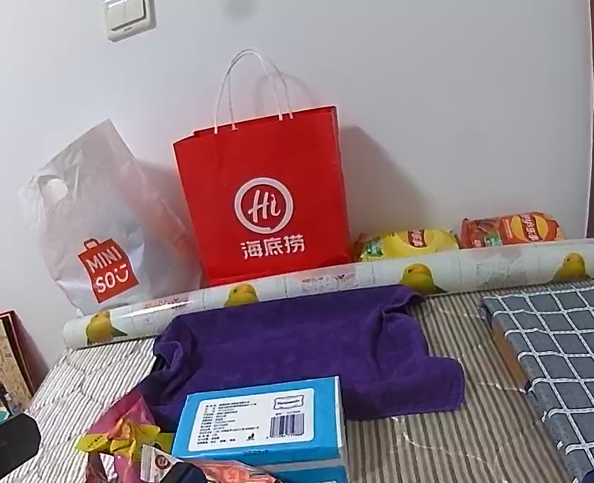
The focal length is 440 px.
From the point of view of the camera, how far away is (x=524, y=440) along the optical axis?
0.339m

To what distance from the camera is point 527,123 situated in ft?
2.206

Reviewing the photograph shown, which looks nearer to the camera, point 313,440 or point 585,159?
point 313,440

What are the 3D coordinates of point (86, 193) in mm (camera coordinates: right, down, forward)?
(-308, -84, 585)

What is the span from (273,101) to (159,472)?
22.56 inches

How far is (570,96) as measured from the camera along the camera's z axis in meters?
0.642

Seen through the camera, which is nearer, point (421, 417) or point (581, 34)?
point (421, 417)

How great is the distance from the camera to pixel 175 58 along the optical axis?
686 mm

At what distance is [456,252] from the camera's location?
0.601 m

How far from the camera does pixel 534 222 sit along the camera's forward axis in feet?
2.173

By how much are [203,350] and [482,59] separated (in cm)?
62.9

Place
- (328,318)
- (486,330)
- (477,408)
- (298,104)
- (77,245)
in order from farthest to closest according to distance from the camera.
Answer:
(298,104) > (77,245) > (328,318) > (486,330) > (477,408)

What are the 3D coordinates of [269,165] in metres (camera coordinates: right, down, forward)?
(-0.040, -0.106, 0.606)

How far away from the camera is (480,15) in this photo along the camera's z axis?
2.027ft

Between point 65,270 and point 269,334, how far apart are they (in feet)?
1.247

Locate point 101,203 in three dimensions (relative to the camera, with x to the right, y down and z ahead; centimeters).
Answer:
(-28.9, -6.7, 59.9)

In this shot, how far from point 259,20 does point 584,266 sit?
0.645 metres

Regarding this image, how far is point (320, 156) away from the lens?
1.960 ft

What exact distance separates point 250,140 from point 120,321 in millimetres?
334

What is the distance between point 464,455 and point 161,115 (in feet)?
2.255

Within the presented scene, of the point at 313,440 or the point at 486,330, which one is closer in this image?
the point at 313,440

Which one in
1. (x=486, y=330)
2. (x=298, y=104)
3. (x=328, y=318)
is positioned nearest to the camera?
(x=486, y=330)

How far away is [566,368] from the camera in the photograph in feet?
1.214
